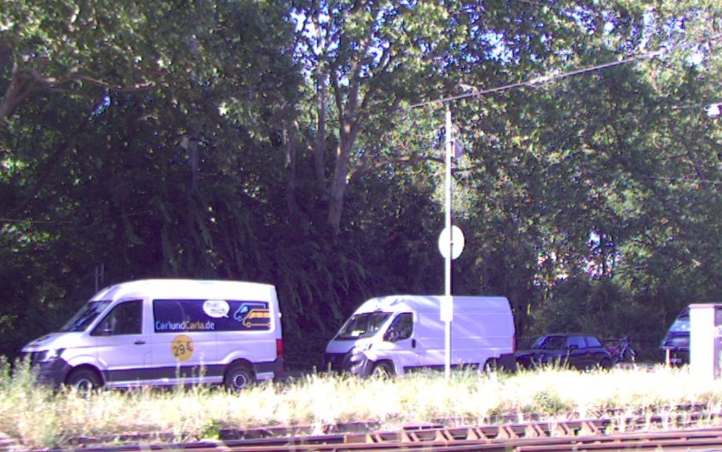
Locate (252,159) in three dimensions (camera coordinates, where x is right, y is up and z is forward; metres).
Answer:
(-3.44, 1.98, 26.97)

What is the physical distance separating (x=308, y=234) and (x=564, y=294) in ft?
59.8

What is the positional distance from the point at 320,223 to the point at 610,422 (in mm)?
16229

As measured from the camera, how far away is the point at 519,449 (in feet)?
33.9

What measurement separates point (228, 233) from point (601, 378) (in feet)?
50.0

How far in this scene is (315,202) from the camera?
101 ft

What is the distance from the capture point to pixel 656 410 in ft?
48.5

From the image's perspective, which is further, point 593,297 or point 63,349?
point 593,297

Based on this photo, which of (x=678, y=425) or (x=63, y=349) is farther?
(x=63, y=349)

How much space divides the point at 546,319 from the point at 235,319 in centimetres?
2543

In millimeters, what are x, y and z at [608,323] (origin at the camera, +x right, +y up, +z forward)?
(11294, -4341, 39549)

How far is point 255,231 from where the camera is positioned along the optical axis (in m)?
28.2

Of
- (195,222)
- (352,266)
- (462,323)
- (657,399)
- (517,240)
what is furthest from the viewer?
(517,240)

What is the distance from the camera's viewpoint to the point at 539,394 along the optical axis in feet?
48.3

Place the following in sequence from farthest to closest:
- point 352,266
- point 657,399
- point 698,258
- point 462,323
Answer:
point 698,258 > point 352,266 > point 462,323 > point 657,399

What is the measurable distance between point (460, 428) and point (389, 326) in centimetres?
1009

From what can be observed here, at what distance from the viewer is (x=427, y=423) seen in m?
12.7

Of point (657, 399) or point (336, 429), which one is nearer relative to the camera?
point (336, 429)

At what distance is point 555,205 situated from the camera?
4386 cm

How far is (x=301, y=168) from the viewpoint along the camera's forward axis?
102 ft

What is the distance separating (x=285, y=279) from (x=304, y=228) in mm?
3108

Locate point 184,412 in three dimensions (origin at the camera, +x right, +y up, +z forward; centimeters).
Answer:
(-232, -234, 1092)

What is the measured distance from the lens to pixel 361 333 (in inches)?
866
